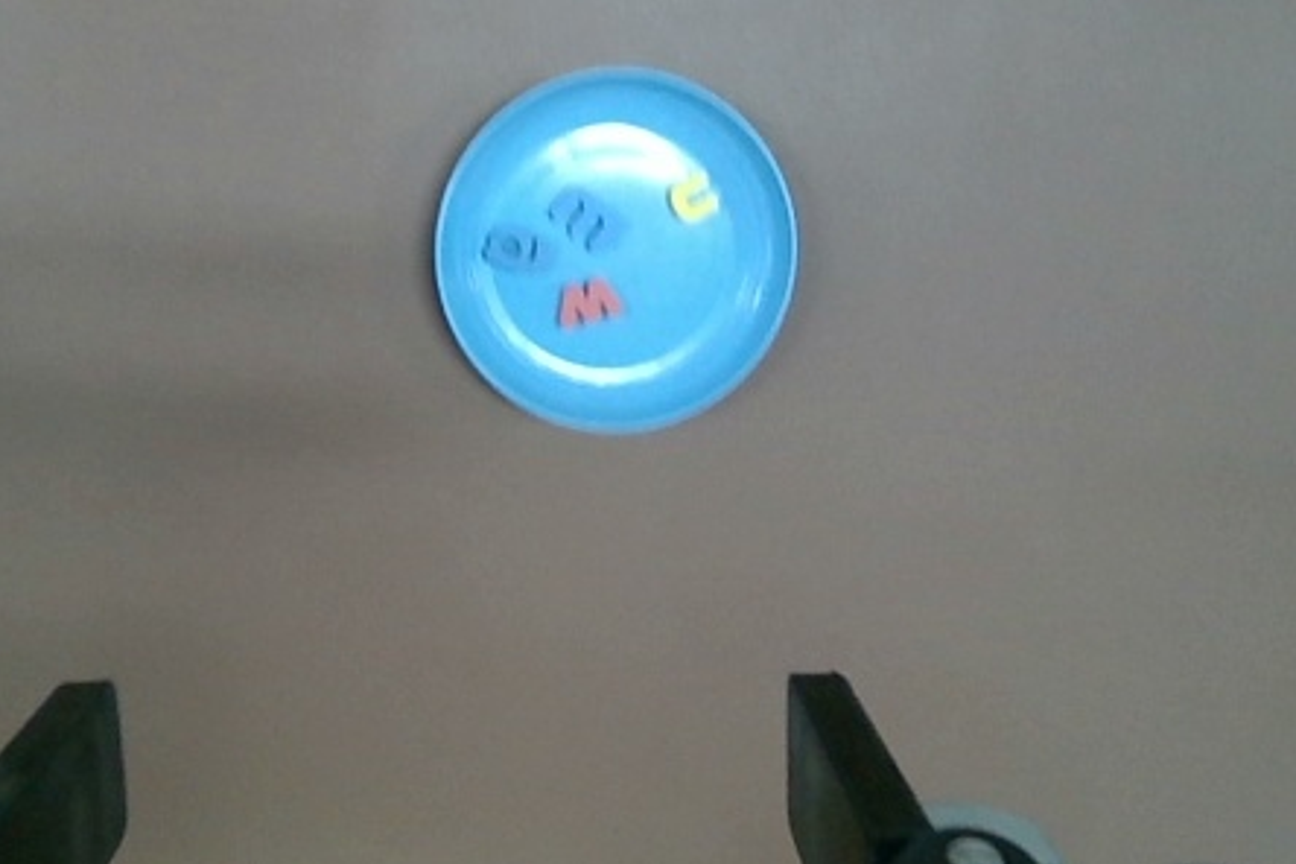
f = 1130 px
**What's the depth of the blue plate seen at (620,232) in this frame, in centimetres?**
About 62.8 centimetres

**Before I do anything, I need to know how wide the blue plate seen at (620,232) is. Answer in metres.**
About 0.196 metres

